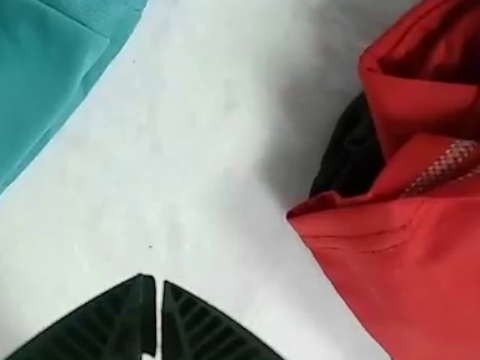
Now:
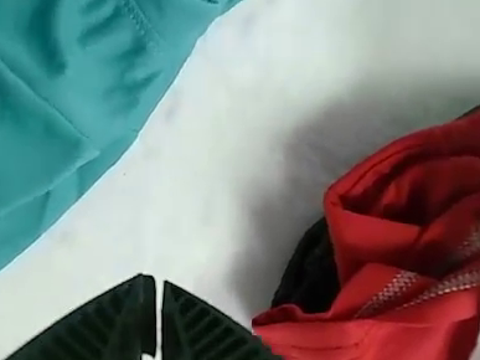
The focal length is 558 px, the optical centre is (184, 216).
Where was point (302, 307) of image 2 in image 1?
[341, 192]
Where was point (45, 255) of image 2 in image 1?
[57, 162]
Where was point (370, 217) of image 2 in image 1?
[417, 81]
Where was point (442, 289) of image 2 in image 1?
out of view
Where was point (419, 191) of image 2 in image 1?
[476, 42]
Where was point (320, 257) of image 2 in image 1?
[361, 136]
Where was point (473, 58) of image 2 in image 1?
out of view
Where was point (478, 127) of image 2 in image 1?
out of view
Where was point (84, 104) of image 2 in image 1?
out of view
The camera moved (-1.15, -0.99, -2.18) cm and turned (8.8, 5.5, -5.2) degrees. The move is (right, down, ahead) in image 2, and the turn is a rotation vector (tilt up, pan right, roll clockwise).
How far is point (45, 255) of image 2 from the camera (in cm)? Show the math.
Match in image 1: (57, 162)
Lens distortion: small
Corrected for the turn = (57, 162) rotated by (-8.8, -5.5, 5.2) degrees = (2, 234)
Shift in x = 2 - 45 = -43 px
Pixels from centre = 2 - 184 = -182 px
Depth = (focal length * move right - pixels from centre * move ahead) / shift = (558 * (-1.15) - (-182) * (-2.18)) / (-43) = (-641.7 - 396.76) / (-43) = -1038.46 / (-43) = 24.2 cm
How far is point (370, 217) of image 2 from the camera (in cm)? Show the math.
Match in image 1: (417, 81)
Lens distortion: small
Corrected for the turn = (417, 81) rotated by (-8.8, -5.5, 5.2) degrees = (359, 190)
Shift in y = 190 - 217 = -27 px
Pixels from centre = 190 - 216 = -26 px
Depth = (focal length * move down - pixels from centre * move ahead) / shift = (558 * (-0.99) - (-26) * (-2.18)) / (-27) = (-552.42 - 56.68) / (-27) = -609.1 / (-27) = 22.6 cm
